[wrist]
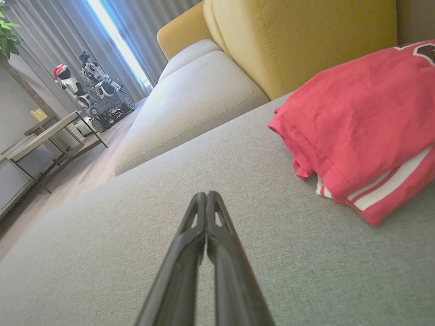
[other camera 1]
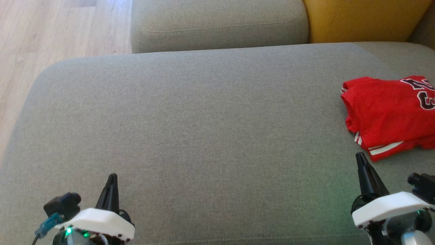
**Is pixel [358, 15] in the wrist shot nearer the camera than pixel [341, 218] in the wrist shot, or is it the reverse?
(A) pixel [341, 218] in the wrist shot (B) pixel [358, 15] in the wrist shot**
(A) pixel [341, 218] in the wrist shot

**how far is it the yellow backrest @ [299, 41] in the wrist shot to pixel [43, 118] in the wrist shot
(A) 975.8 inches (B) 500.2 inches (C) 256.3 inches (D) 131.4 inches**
(D) 131.4 inches

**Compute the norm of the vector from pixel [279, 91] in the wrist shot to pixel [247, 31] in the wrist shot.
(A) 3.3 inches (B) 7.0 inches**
(B) 7.0 inches

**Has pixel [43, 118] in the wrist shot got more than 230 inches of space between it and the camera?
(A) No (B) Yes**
(A) No

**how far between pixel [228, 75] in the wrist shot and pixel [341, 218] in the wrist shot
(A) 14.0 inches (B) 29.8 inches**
(B) 29.8 inches

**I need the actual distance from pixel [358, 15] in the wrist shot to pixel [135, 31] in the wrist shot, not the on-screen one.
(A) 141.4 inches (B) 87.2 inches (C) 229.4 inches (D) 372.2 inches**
(A) 141.4 inches

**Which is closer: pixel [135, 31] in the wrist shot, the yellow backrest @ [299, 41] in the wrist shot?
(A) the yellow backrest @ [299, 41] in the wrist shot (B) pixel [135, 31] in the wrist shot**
(A) the yellow backrest @ [299, 41] in the wrist shot

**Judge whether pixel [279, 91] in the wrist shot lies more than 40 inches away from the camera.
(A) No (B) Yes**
(A) No

